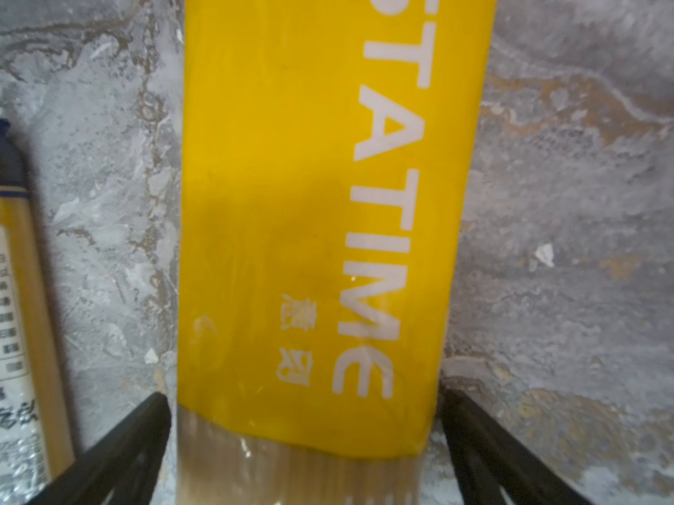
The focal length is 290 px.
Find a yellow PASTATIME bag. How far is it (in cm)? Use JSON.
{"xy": [335, 86], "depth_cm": 6.8}
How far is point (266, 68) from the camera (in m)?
0.070
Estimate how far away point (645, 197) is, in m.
0.083
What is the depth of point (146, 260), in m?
0.110
